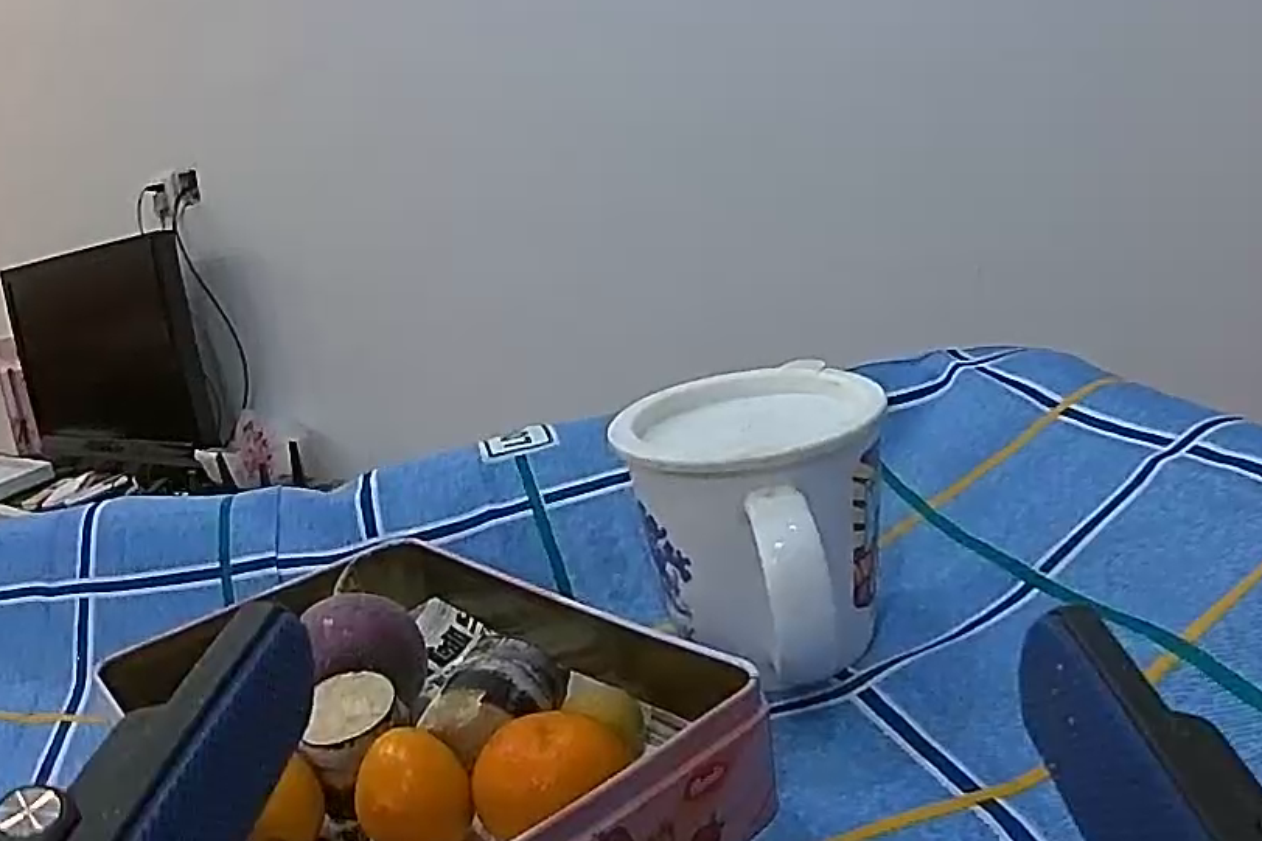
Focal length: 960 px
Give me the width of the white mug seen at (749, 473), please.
about 8 centimetres
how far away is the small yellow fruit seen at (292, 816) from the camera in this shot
about 25 centimetres
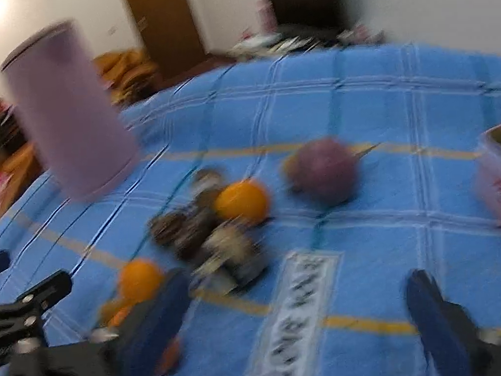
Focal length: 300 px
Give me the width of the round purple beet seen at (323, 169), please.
about 5 centimetres
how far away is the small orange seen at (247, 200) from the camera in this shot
about 22 centimetres
